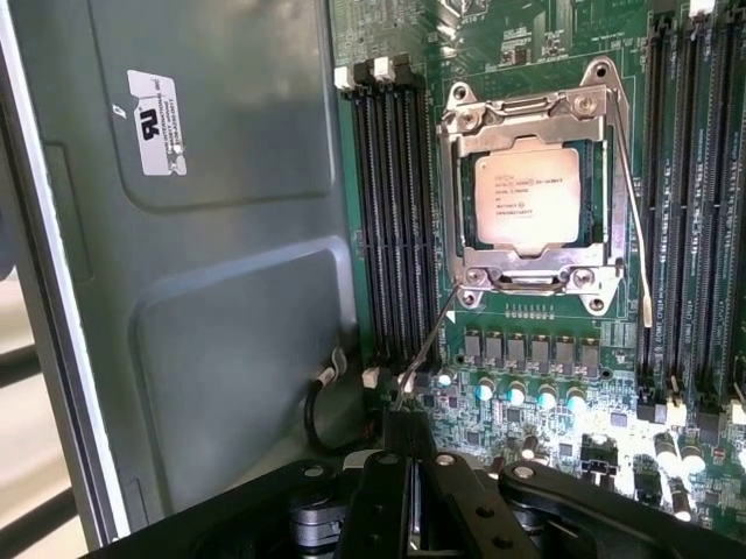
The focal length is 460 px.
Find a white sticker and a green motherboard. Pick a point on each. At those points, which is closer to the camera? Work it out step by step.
White sticker: at (156, 113), depth ≈ 14.2 cm
Green motherboard: at (550, 373), depth ≈ 21.3 cm
Compare the depths: 14.2 < 21.3
Closer to the camera: white sticker
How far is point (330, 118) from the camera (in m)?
0.229
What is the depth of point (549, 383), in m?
0.215
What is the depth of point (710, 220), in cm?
17.1
